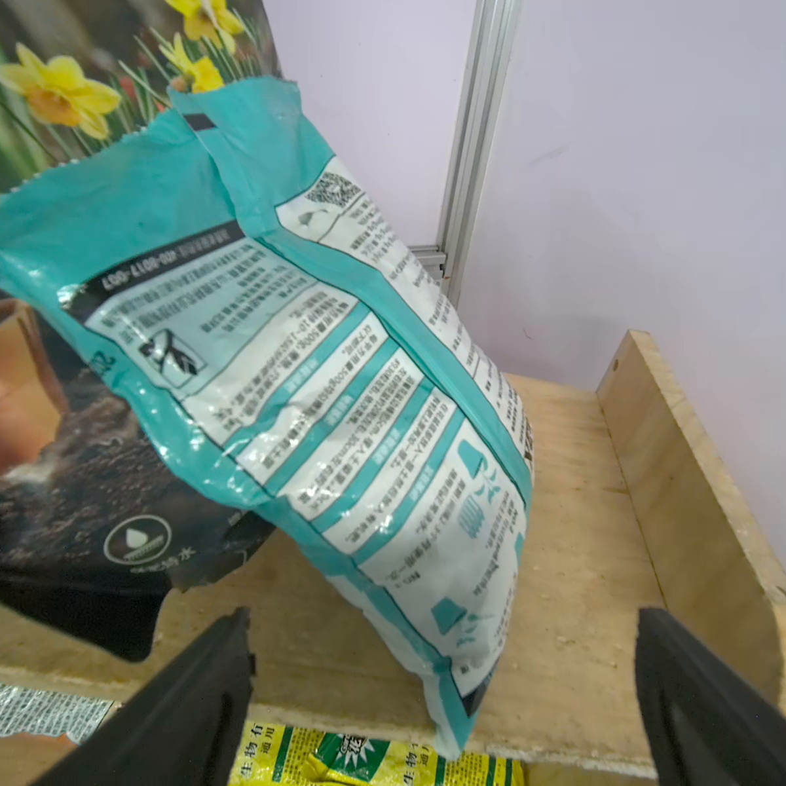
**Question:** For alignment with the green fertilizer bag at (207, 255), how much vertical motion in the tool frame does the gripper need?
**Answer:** You need 0.06 m up.

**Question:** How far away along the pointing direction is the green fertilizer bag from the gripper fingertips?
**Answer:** About 0.05 m.

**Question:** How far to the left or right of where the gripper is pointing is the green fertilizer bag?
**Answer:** For the green fertilizer bag: 0.06 m to the left.

